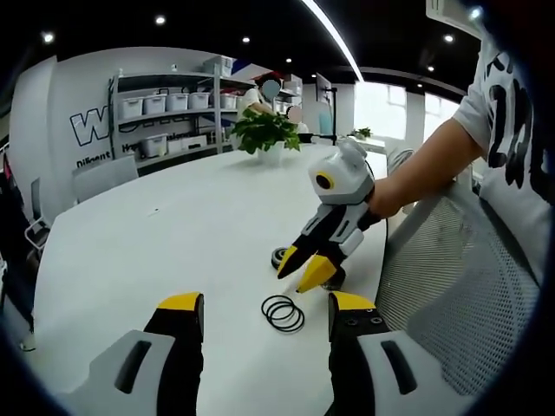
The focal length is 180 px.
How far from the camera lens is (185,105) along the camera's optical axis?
182.7 centimetres

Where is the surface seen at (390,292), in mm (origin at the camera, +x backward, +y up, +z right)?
(-243, -137, 198)

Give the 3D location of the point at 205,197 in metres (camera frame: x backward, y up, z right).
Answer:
(-0.573, 0.046, -0.225)

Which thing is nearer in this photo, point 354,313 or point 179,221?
point 354,313

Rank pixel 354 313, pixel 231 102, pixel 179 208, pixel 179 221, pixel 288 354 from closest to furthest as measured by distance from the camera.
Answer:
pixel 354 313 < pixel 288 354 < pixel 179 221 < pixel 179 208 < pixel 231 102

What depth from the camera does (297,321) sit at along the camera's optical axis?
203mm

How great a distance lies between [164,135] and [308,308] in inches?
96.42

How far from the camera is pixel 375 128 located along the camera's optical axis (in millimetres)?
4131

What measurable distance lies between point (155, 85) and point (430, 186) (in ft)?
9.433

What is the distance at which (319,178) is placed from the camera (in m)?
0.232

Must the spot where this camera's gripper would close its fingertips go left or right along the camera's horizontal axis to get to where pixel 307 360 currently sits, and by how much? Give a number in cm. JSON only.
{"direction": "right", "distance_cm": 3.4}

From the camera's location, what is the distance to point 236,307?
8.83 inches

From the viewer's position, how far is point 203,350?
0.160m

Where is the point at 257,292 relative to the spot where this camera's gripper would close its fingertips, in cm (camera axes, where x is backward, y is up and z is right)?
(-13.3, -5.9, -2.8)

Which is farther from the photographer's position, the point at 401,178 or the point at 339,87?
the point at 339,87

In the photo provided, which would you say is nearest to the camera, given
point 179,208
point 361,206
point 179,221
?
point 361,206

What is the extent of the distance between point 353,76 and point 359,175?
18.387 ft

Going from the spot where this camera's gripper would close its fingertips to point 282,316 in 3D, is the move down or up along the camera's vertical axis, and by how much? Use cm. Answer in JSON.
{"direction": "down", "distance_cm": 7.9}

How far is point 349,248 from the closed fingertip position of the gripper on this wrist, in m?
0.115

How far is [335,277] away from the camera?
0.810ft

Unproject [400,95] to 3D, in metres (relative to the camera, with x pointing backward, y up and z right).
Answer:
(-3.348, 3.129, 3.420)

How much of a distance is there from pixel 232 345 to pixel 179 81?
2.836 m

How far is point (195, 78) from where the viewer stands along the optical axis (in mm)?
1894

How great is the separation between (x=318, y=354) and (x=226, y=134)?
9.551 feet

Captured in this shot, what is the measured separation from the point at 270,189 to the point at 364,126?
16.457ft

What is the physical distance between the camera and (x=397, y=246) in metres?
0.323
